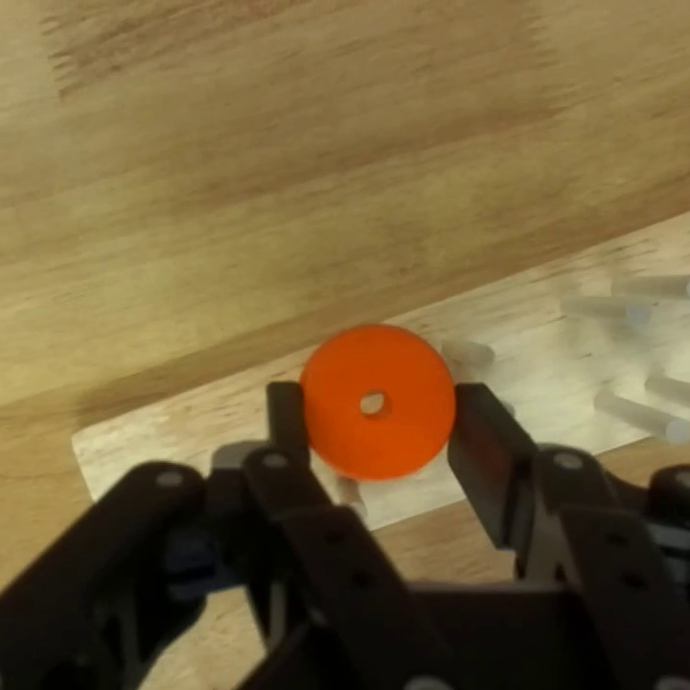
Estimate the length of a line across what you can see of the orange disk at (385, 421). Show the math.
Physical span ≈ 3.6 cm
Opposite edges: (342, 330), (410, 474)
Apparent span = √((410 − 342)² + (474 − 330)²) = 159 px
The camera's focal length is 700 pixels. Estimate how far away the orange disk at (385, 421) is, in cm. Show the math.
Distance = focal length × physical span ÷ apparent span = 700 × 3.6 ÷ 159 = 15.8 cm
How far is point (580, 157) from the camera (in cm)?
19.6
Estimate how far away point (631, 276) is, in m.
0.192
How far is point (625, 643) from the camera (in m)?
0.075
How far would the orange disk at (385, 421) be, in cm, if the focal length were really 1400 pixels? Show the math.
Distance = focal length × physical span ÷ apparent span = 1400 × 3.6 ÷ 159 = 31.7 cm
